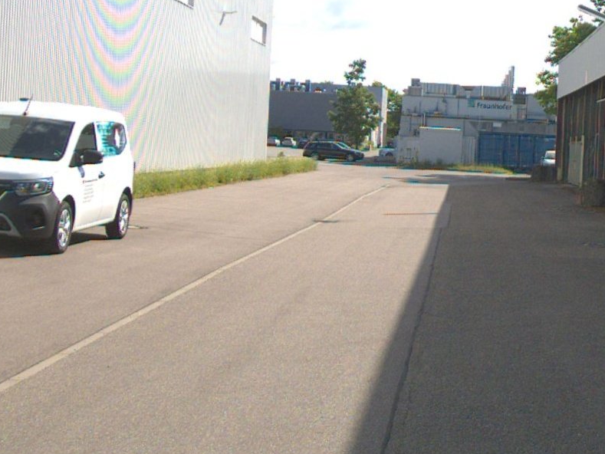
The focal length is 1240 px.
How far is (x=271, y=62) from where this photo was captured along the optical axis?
61.5 meters

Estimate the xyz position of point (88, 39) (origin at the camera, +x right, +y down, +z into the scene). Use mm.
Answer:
(-5445, -4586, 32264)

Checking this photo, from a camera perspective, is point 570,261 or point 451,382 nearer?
point 451,382

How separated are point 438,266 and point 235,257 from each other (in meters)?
2.91

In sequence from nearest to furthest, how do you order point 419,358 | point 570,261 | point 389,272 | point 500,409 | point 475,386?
point 500,409 → point 475,386 → point 419,358 → point 389,272 → point 570,261

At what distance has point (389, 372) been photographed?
336 inches

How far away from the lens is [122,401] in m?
7.64

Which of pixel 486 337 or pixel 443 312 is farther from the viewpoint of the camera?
pixel 443 312

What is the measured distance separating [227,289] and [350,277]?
71.2 inches

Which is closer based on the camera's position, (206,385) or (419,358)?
(206,385)

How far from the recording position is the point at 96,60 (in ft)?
109

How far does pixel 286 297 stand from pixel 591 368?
4667 mm

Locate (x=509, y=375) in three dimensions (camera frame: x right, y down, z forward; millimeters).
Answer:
(1407, 962, 8389)

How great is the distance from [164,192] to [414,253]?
13.8 meters

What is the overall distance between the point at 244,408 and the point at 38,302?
4.89m

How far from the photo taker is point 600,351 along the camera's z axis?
932cm

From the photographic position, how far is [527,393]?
25.4 feet

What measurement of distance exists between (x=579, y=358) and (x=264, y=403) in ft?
8.70

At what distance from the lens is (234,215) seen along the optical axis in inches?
1007

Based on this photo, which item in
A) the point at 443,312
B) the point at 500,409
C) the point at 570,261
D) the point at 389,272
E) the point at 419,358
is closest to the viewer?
the point at 500,409

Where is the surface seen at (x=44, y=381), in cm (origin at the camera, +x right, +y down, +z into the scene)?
(-165, 95, 837)

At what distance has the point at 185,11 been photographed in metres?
42.7

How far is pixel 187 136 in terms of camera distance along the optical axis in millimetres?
44352
